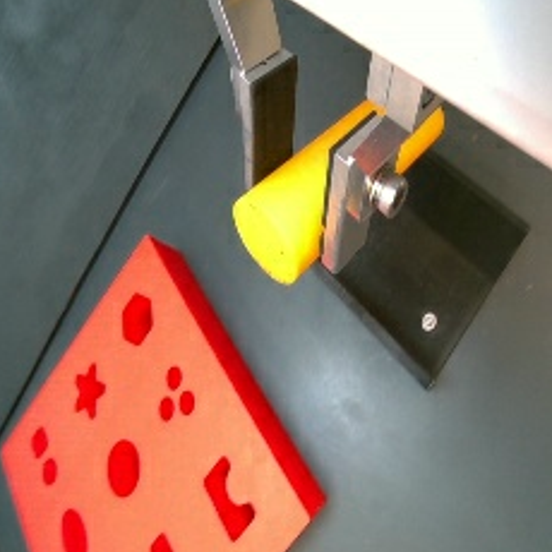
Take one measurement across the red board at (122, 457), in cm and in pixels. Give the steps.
Real size ≈ 24.7 cm
Opposite edges: (21, 518), (254, 380)
Apparent size = √((254 - 21)² + (518 - 380)²) = 271 px
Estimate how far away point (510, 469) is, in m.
0.260
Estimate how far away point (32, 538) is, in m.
0.345
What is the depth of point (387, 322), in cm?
29.8
